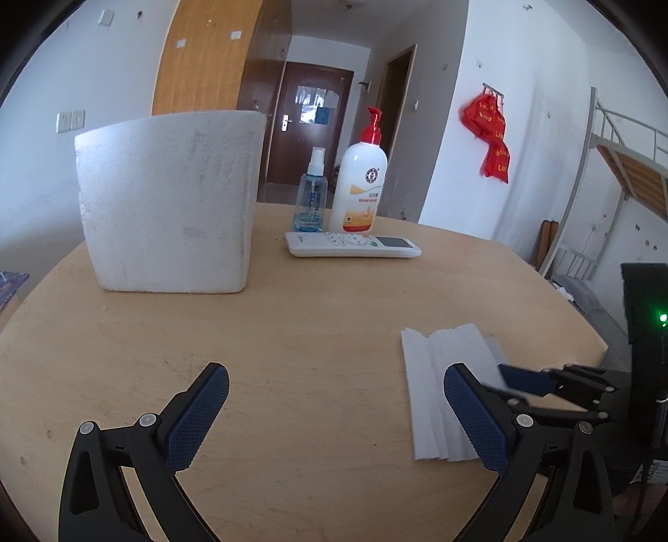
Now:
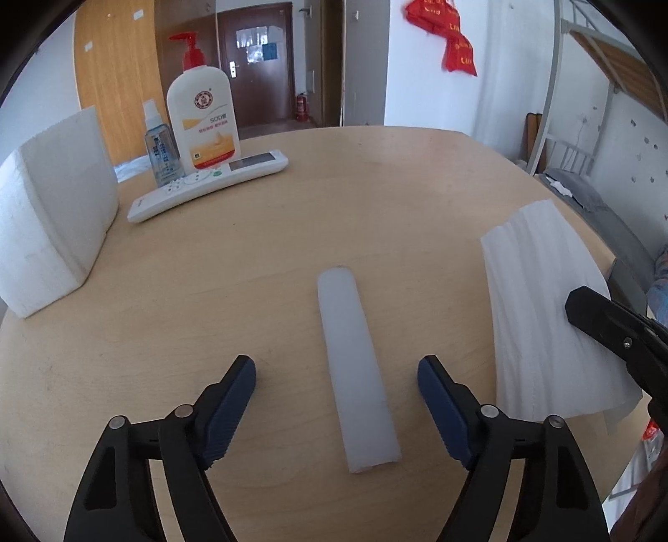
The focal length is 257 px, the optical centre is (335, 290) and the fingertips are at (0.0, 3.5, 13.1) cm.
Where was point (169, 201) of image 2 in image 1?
[335, 251]
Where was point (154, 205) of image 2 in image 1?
[321, 248]
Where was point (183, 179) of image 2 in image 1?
[342, 236]
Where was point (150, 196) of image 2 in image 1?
[311, 237]
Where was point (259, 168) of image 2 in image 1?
[403, 251]
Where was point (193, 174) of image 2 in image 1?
[347, 234]
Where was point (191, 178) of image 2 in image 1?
[349, 238]
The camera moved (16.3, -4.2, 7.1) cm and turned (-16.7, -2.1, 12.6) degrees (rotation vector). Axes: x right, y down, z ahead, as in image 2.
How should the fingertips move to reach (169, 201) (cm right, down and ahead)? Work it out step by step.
In image 1: (335, 251)
Lens distortion: too large to triangulate
Depth by eye ≈ 21.4 cm
Right of the camera ≈ -17.2 cm
Down from the camera ≈ -9.1 cm
Offset = (right, down, depth) - fingertips = (-17.2, -9.1, 21.4) - (0.0, 3.5, 13.1) = (-17.2, -12.6, 8.3) cm
Between the fingers? no
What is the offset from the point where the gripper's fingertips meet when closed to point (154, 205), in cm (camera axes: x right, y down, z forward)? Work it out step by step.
In image 1: (321, 248)
Lens distortion: too large to triangulate
Depth by eye ≈ 20.7 cm
Right of the camera ≈ -18.8 cm
Down from the camera ≈ -8.8 cm
Offset = (right, down, depth) - fingertips = (-18.8, -8.8, 20.7) - (0.0, 3.5, 13.1) = (-18.8, -12.3, 7.6) cm
Between the fingers? no
